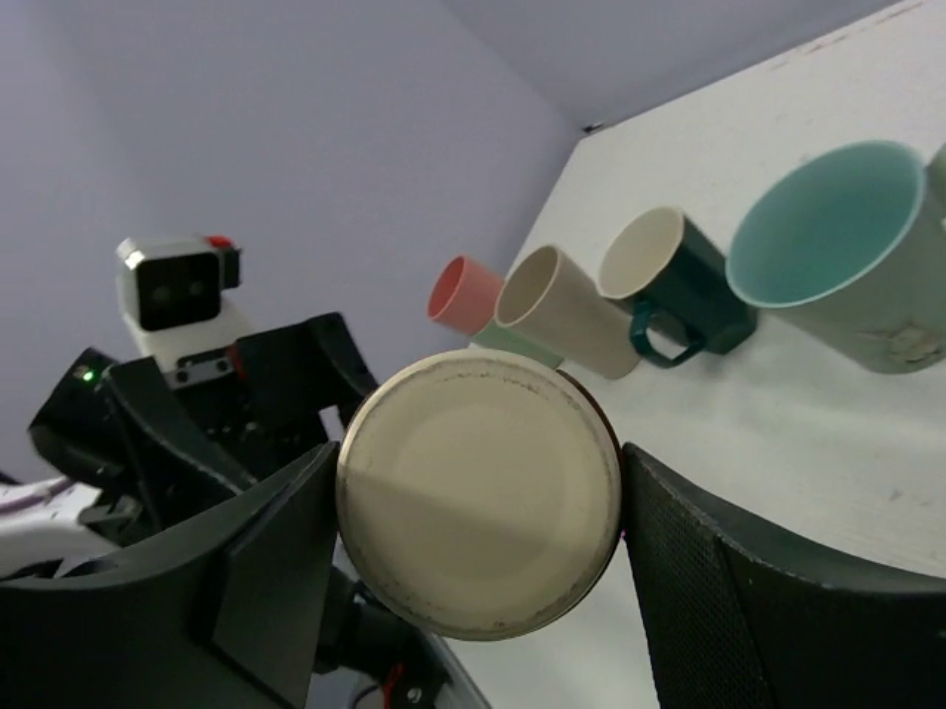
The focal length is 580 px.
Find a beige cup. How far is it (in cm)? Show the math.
Position in the image: (550, 303)
Edges: (557, 352), (592, 280)
Size in pixels = sqrt((592 - 557)^2 + (352 - 280)^2) = 80 px
Physical size ≈ 7.0 cm
Distance from the camera = focal length * physical size / size in pixels = 580 * 7.0 / 80 = 50.8 cm
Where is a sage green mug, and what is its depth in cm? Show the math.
Position in the image: (838, 251)
Edges: (835, 149), (835, 349)
Size in pixels = 349 - 149 = 200 px
Physical size ≈ 11.3 cm
Distance from the camera = focal length * physical size / size in pixels = 580 * 11.3 / 200 = 32.8 cm
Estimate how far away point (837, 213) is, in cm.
34.9
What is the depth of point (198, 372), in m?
0.273
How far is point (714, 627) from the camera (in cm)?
7.8
